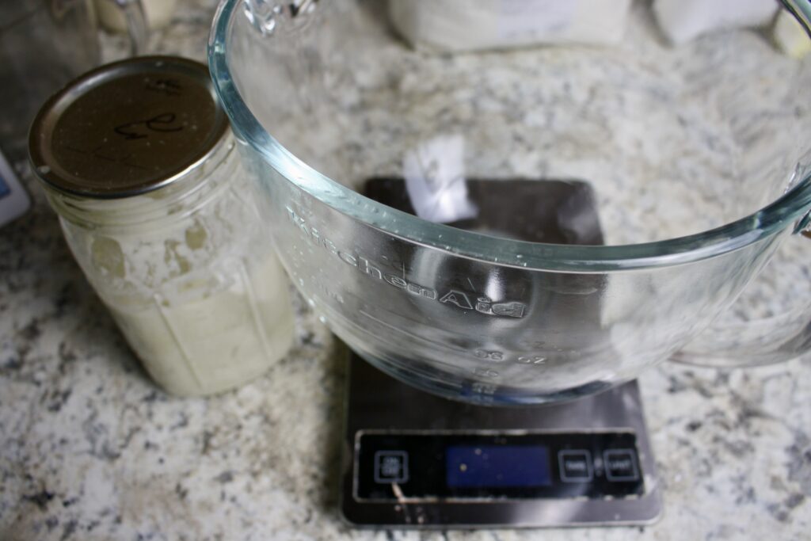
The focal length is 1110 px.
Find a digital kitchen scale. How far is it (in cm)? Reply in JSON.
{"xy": [492, 440], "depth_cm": 52.8}
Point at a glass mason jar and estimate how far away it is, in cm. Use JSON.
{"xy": [173, 242], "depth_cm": 48.6}
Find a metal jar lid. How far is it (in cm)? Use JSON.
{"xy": [127, 127], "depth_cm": 47.6}
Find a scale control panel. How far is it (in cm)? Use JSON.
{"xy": [494, 465], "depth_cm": 52.2}
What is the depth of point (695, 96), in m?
0.657
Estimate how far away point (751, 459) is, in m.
0.533
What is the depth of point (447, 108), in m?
0.669
